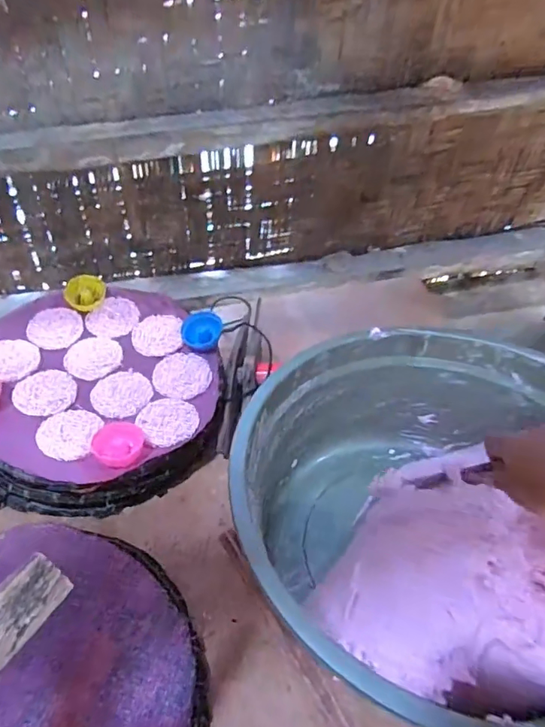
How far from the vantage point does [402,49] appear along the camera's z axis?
82.1 cm

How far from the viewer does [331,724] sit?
0.41m

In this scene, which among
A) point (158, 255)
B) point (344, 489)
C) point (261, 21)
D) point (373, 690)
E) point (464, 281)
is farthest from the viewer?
point (464, 281)

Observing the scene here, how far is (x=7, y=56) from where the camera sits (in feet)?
2.32

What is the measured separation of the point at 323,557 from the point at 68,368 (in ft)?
1.38

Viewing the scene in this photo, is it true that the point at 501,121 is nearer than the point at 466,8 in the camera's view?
No

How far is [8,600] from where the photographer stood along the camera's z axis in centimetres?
18.6

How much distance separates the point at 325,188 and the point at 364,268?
169mm

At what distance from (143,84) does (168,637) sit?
0.78m

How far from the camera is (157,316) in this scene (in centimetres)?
71.3

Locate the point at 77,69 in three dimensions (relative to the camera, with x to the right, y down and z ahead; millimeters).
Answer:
(-298, -434, 736)

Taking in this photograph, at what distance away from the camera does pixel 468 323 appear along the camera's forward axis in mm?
1128

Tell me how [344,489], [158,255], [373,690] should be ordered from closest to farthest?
[373,690], [344,489], [158,255]

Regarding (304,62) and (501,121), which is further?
(501,121)

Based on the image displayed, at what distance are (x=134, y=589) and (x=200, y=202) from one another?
661 millimetres

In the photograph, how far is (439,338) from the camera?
58.5 cm

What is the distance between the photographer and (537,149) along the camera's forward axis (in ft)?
3.27

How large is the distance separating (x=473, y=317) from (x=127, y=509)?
885 millimetres

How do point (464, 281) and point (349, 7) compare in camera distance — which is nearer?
point (349, 7)

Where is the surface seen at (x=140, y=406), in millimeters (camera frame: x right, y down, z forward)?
(-175, 59, 596)

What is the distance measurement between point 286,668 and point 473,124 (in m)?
0.92

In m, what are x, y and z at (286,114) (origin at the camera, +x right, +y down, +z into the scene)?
(0.012, -0.371, 0.777)

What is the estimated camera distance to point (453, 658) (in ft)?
1.18
